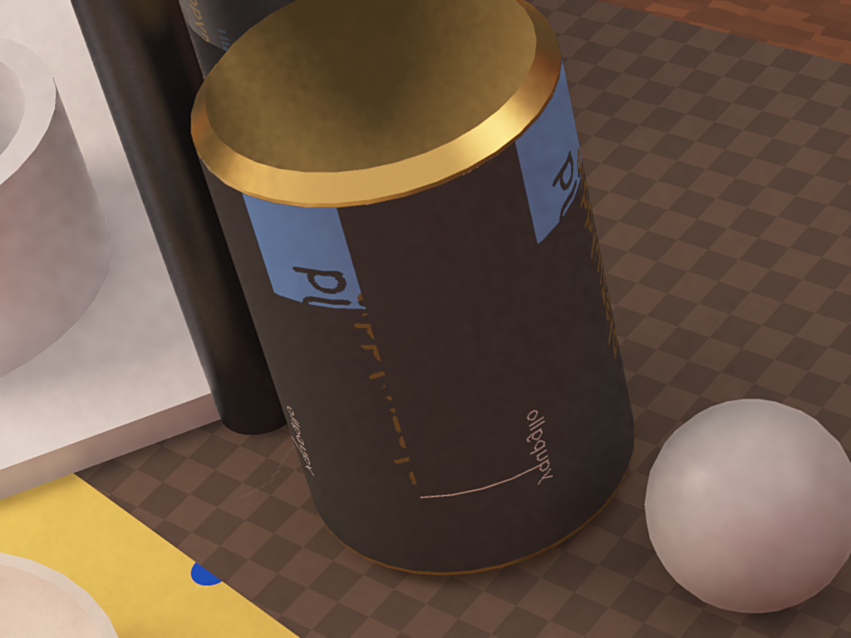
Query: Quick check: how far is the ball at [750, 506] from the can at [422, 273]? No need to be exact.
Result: 8 cm.
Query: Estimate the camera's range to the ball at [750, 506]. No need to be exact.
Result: 44 cm.
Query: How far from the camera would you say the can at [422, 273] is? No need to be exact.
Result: 43 cm.
